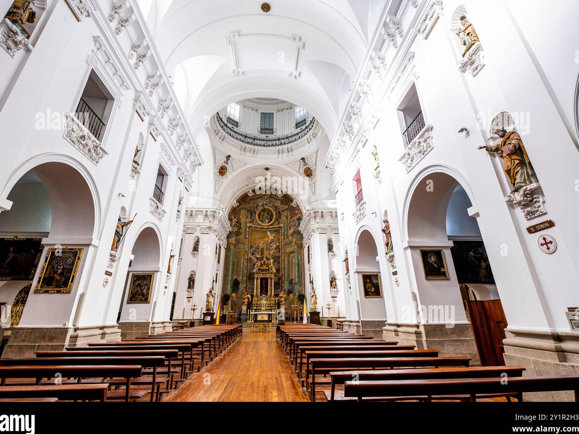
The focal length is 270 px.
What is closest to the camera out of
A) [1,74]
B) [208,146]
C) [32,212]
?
[1,74]

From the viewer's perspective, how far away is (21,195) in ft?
28.2

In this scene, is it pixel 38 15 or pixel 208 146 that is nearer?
pixel 38 15

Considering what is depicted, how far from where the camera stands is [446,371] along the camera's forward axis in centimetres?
255

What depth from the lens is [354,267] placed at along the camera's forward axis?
10.2 metres

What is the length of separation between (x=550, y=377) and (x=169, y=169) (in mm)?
10812

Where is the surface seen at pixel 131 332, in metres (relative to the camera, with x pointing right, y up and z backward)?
(-5.03, -3.68, -8.58)

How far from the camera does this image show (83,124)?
18.8 feet

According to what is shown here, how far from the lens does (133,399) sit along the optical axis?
3084 mm

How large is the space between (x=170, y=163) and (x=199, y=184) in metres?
8.97

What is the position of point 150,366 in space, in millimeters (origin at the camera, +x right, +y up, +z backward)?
(-1642, -1755, -3187)

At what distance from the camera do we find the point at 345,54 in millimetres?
9767

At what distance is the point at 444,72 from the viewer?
16.5 feet

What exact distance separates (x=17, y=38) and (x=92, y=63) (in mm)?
2051

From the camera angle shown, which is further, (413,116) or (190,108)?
(190,108)

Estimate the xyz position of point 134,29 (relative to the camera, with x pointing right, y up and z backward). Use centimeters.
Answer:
(-402, 487, -677)

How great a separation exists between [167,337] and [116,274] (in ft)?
6.65

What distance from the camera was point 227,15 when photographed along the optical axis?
976 cm

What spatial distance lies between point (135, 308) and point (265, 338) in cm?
620

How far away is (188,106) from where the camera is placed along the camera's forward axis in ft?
38.0

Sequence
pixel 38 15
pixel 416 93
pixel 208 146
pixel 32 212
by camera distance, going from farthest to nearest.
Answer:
pixel 208 146 → pixel 32 212 → pixel 416 93 → pixel 38 15

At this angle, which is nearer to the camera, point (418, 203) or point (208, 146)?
point (418, 203)
